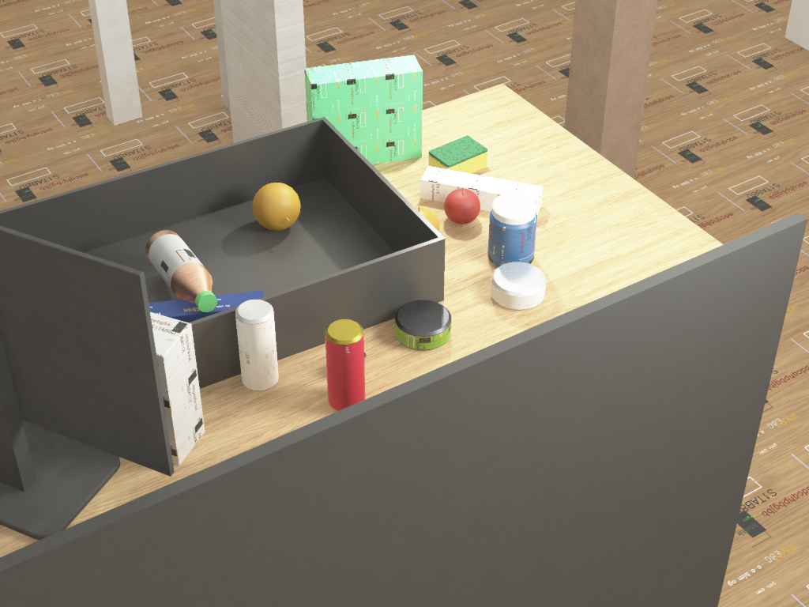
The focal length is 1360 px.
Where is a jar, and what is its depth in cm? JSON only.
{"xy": [512, 229], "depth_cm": 212.3}
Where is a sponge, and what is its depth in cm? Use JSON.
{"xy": [460, 156], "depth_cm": 236.8}
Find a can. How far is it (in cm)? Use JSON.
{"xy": [257, 344], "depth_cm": 189.9}
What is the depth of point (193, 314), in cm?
201.5
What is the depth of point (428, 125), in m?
2.519
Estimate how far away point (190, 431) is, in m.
1.848
